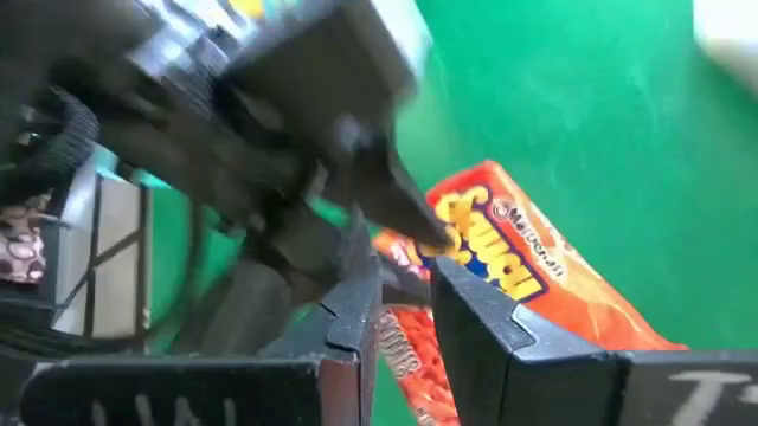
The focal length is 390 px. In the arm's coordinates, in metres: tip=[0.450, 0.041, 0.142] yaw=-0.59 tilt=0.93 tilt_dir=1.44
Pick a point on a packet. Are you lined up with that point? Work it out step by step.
Packet: at (534, 278)
Going straight down, the gripper lands at: (519, 335)
Offset right in the picture ≈ 0.019 m
Offset up in the picture ≈ 0.020 m
Picture right, in the arm's axes = (cos(yaw), sin(yaw)) = (cos(-0.59), sin(-0.59)) = (0.831, -0.556)
Picture up, in the arm's axes = (-sin(yaw), cos(yaw)) = (0.556, 0.831)
Move = offset right × picture right + offset up × picture up = 0.019 × (0.831, -0.556) + 0.020 × (0.556, 0.831) = (0.027, 0.006) m
New position = tip + move = (0.450, 0.041) + (0.027, 0.006) = (0.477, 0.047) m
Length of the move = √(0.027² + 0.006²) = 0.028 m
Lined up (within 0.02 m)? 0.028 ≥ 0.02, so no
